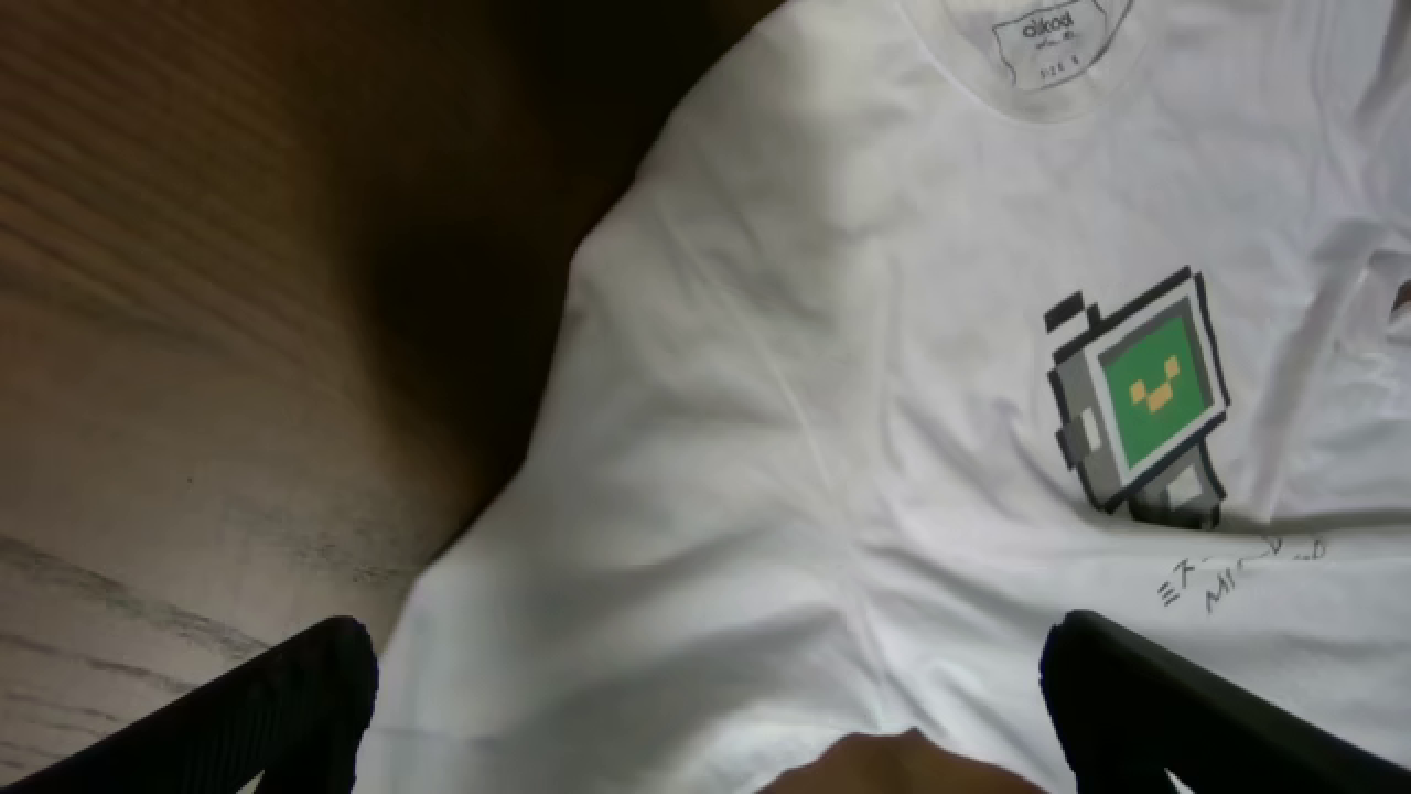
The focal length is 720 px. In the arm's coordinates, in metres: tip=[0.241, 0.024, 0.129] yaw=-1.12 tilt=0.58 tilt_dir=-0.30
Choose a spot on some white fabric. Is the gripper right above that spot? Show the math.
White fabric: pixel (785, 550)
Spot straight below the gripper: (525, 485)
Error right in the image ≈ 0.091 m
Error up in the image ≈ -0.027 m
Image right, in the arm's axes = (cos(yaw), sin(yaw)) = (cos(-1.12), sin(-1.12)) = (0.436, -0.900)
Image up, in the arm's axes = (-sin(yaw), cos(yaw)) = (0.900, 0.436)
Move = error right × image right + error up × image up = 0.091 × (0.436, -0.900) + (-0.027) × (0.900, 0.436) = (0.015, -0.094) m
Goal = tip + move = (0.241, 0.024) + (0.015, -0.094) = (0.256, -0.070) m
Distance to move = √(0.015² + (-0.094)²) = 0.095 m
Lined up (within 0.02 m)? 0.095 ≥ 0.02, so no
